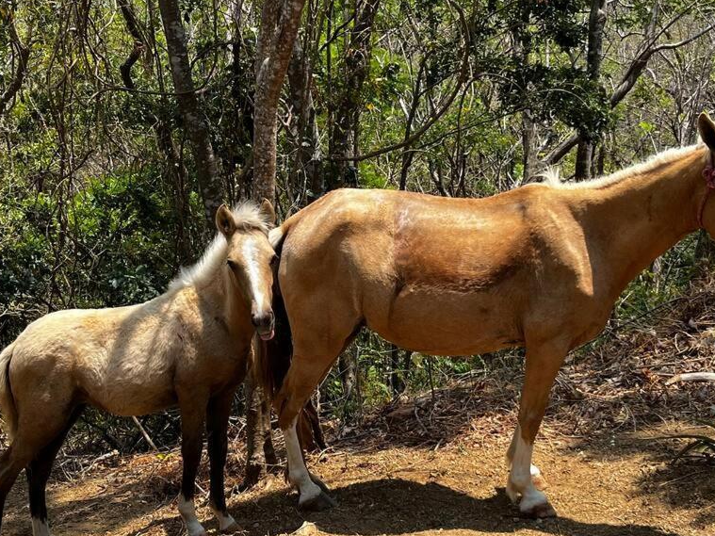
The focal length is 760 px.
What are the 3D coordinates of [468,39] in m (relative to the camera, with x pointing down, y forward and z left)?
(-1.98, 6.56, -0.96)

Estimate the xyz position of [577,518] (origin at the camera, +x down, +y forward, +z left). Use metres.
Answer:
(1.75, 5.19, -1.54)

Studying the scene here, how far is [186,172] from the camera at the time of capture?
899cm

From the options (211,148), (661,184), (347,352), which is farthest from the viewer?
(347,352)

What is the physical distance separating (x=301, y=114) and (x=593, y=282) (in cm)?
363

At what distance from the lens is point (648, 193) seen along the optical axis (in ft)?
17.3

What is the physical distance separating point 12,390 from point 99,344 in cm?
66

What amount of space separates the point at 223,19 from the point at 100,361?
4.43 m

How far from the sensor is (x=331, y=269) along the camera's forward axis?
18.1 ft

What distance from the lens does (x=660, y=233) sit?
528cm

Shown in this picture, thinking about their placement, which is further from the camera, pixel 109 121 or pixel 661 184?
pixel 109 121

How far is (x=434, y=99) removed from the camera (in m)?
12.5

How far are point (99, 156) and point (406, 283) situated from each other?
10206 millimetres

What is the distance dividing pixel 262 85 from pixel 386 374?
5187 mm

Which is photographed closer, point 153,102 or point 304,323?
point 304,323

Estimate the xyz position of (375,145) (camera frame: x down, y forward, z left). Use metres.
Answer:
(-1.88, 11.65, -0.28)

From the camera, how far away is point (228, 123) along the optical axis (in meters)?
8.16

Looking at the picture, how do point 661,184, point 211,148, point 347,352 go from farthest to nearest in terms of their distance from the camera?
1. point 347,352
2. point 211,148
3. point 661,184

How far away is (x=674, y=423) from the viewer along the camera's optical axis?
21.4 feet

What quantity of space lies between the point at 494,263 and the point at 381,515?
201 centimetres

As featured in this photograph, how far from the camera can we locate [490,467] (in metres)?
6.14

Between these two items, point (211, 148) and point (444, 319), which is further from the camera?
point (211, 148)

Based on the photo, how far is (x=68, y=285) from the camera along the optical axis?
29.7ft
